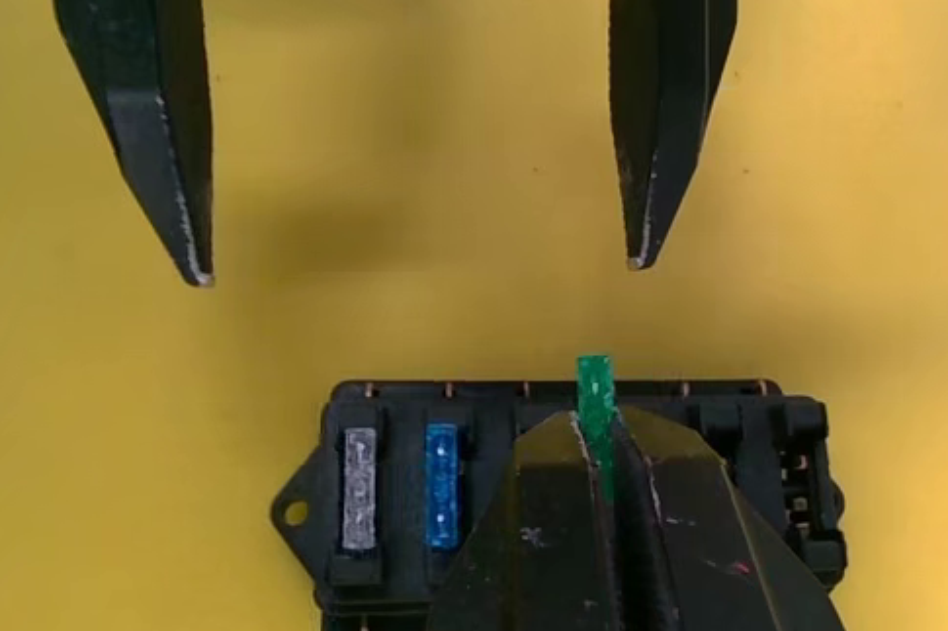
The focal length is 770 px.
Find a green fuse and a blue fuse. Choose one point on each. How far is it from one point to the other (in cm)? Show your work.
Green fuse: pixel (595, 376), depth ≈ 10.0 cm
Blue fuse: pixel (442, 434), depth ≈ 12.3 cm
Difference in the image plane ≈ 2.4 cm
Depth difference = 12.3 - 10.0 = 2.3 cm
Distance = sqrt(difference in the image plane^2 + depth difference^2) = sqrt(2.4^2 + 2.3^2) = 3.3 cm
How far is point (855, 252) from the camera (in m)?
0.17
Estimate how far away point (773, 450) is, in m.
0.13
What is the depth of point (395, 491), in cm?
12.3
